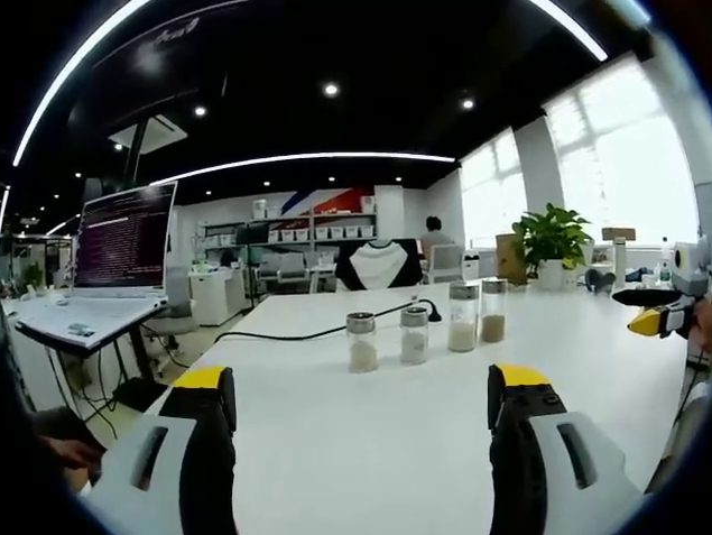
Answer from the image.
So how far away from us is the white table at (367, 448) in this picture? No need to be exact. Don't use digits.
eighteen centimetres
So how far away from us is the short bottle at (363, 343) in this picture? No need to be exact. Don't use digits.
thirty-four centimetres
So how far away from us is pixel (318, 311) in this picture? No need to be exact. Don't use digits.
seventy-six centimetres
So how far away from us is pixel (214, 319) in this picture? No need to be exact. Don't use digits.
two hundred eighty centimetres
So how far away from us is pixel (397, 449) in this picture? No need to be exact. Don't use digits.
seventeen centimetres
